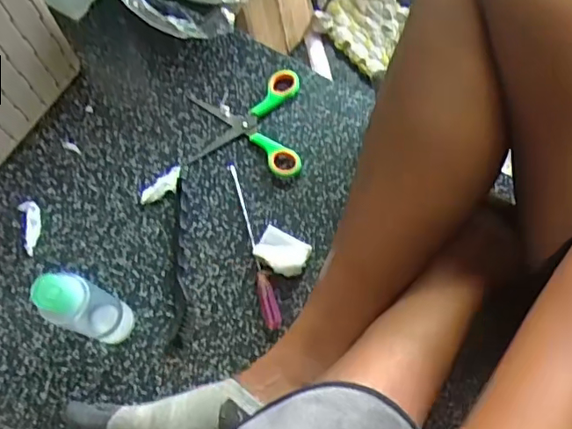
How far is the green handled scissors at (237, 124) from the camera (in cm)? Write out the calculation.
Edge pixels: (182, 165), (302, 165)
True size across the line of sight ≈ 12.9 cm
Apparent size = 302 - 182 = 120 px
Focal length ≈ 580 px
Depth = focal length · true size / apparent size = 580 · 12.9 / 120 = 62.4 cm
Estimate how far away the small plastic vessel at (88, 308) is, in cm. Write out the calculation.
Edge pixels: (32, 283), (131, 333)
True size across the line of sight ≈ 9.7 cm
Apparent size = √((131 - 32)² + (333 - 283)²) = 111 px
Depth = focal length · true size / apparent size = 580 · 9.7 / 111 = 50.7 cm
